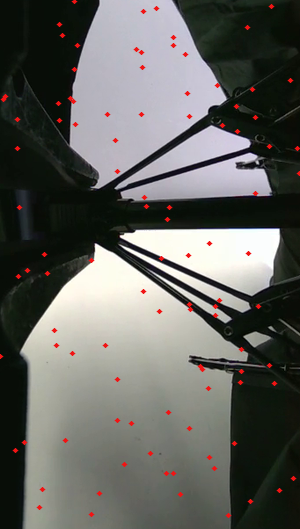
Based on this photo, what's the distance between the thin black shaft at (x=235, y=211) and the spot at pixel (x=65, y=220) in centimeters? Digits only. 6.1
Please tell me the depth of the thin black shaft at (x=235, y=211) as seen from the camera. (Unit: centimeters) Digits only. 11.7
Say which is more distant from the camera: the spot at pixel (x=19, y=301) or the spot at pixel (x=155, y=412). spot at pixel (x=155, y=412)
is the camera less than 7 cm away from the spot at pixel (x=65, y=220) no
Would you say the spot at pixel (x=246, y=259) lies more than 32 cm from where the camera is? yes
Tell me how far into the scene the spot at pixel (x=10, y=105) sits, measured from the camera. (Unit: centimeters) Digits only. 6.3
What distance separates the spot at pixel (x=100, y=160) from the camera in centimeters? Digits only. 67.5
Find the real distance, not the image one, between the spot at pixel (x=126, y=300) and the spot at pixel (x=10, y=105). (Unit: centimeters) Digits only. 37.1
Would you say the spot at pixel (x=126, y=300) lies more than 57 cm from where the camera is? no
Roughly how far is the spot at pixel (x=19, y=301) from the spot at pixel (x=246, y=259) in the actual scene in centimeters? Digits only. 46.7
